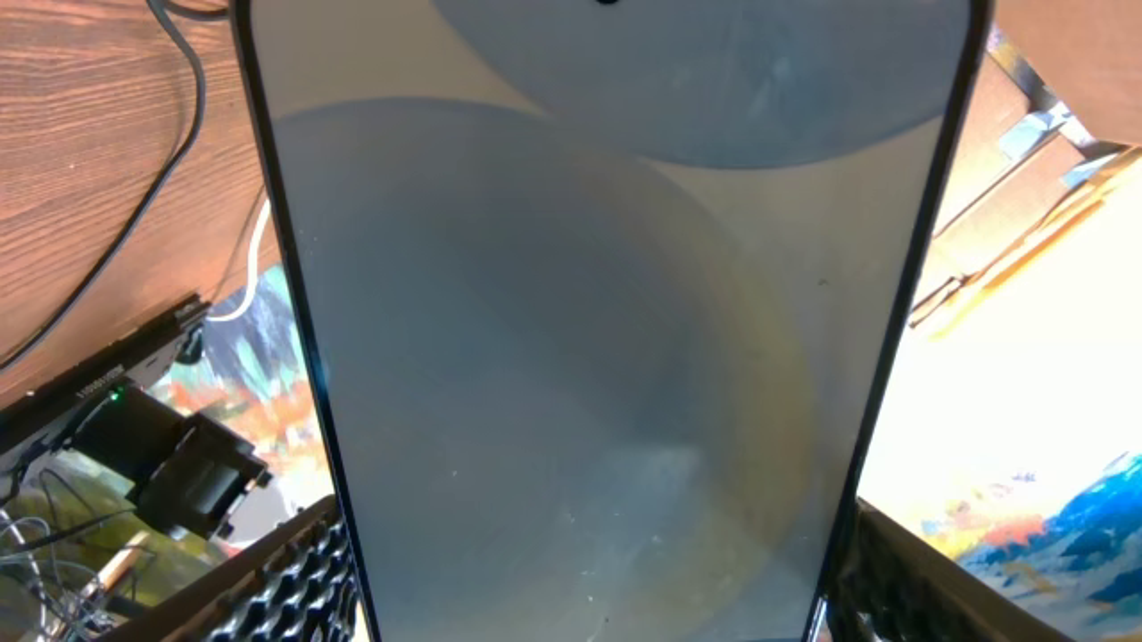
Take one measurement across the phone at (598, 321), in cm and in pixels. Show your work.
True size ~ 7.9 cm
Edge pixels: (298, 321), (903, 321)
Size in the image = 903 - 298 = 605 px
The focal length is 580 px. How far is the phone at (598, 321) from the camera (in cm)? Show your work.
Depth = focal length * true size / size in the image = 580 * 7.9 / 605 = 7.6 cm
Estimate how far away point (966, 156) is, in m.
0.811
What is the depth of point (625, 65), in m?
0.064
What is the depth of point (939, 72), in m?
0.063
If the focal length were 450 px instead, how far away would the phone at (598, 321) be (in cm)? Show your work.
Depth = focal length * true size / size in the image = 450 * 7.9 / 605 = 5.9 cm
